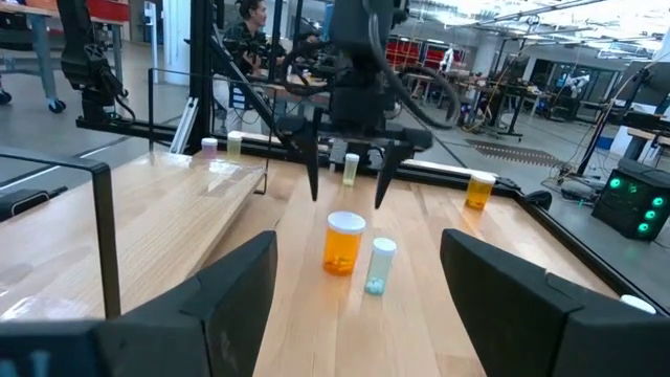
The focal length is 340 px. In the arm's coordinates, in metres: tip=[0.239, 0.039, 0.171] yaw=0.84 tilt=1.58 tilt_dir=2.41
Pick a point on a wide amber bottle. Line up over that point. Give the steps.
Wide amber bottle: pixel (343, 249)
Going straight down, the gripper lands: below the picture
Gap right in the picture ≈ 0.020 m
Gap up in the picture ≈ 0.253 m
Picture right, in the arm's axes = (cos(yaw), sin(yaw)) = (cos(0.84), sin(0.84)) = (0.667, 0.745)
Picture up, in the arm's axes = (-sin(yaw), cos(yaw)) = (-0.745, 0.667)
Move = gap right × picture right + gap up × picture up = 0.020 × (0.667, 0.745) + 0.253 × (-0.745, 0.667) = (-0.175, 0.184) m
Goal = tip + move = (0.239, 0.039) + (-0.175, 0.184) = (0.064, 0.223) m
Length of the move = √((-0.175)² + 0.184²) = 0.254 m
Lined up already (within 0.02 m)? 0.254 ≥ 0.02, so no
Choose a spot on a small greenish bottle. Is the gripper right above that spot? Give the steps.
Small greenish bottle: pixel (381, 266)
Going straight down, the gripper lands: below the picture
Gap right in the picture ≈ 0.061 m
Gap up in the picture ≈ 0.225 m
Picture right, in the arm's axes = (cos(yaw), sin(yaw)) = (cos(0.84), sin(0.84)) = (0.667, 0.745)
Picture up, in the arm's axes = (-sin(yaw), cos(yaw)) = (-0.745, 0.667)
Move = gap right × picture right + gap up × picture up = 0.061 × (0.667, 0.745) + 0.225 × (-0.745, 0.667) = (-0.127, 0.196) m
Goal = tip + move = (0.239, 0.039) + (-0.127, 0.196) = (0.112, 0.235) m
Length of the move = √((-0.127)² + 0.196²) = 0.234 m
Lined up (within 0.02 m)? 0.234 ≥ 0.02, so no
